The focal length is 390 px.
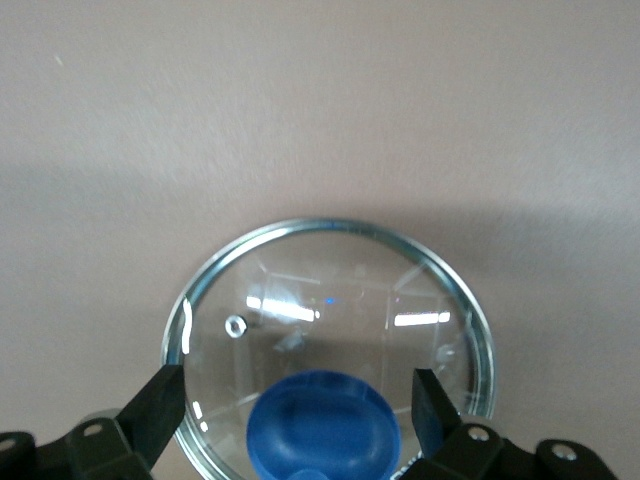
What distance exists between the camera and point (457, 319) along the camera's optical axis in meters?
0.196

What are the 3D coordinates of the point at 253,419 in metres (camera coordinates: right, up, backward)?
(-0.027, -0.067, -0.147)

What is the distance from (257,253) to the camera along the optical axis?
0.196 metres

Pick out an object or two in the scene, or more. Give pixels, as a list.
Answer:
- glass lid [331,299]

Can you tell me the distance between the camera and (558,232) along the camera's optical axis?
0.627 feet

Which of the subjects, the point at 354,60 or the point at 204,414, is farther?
the point at 204,414

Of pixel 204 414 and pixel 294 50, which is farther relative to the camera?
pixel 204 414

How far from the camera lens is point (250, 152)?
0.191m

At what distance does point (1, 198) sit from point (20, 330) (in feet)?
0.231

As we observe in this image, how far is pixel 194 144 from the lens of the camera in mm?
191

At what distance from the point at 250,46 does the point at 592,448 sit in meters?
0.271

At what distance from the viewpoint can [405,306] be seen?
197 millimetres

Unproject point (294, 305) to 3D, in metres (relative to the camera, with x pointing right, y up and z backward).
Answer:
(-0.015, -0.031, -0.199)

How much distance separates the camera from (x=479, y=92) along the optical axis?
0.184 meters

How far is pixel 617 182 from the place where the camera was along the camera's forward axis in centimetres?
18.8

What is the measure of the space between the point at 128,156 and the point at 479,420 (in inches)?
8.83

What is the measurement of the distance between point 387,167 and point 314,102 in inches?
1.86
